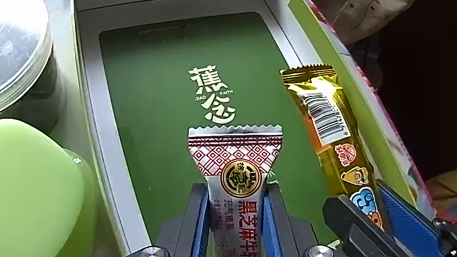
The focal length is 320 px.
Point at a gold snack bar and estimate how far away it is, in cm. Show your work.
Pixel: (321, 100)
Endpoints: (318, 158), (360, 140)
Span in pixels = √((360 - 318)² + (158 - 140)²) = 46 px
True span ≈ 2.3 cm
Depth = focal length · true span / span in pixels = 320 · 2.3 / 46 = 16.0 cm
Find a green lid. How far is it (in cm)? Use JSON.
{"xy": [15, 194], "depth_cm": 8.0}
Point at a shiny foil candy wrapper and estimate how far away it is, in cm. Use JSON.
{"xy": [235, 157], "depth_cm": 11.3}
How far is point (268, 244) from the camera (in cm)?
9.1
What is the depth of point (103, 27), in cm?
18.9
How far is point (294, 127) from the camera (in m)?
0.192
